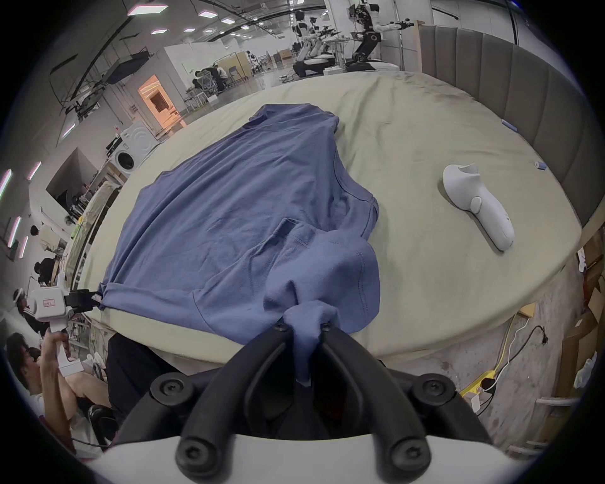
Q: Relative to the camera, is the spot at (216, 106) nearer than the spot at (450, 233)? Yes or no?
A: No.
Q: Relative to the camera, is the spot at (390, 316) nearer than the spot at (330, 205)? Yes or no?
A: Yes.
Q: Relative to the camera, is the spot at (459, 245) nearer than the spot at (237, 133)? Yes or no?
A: Yes.
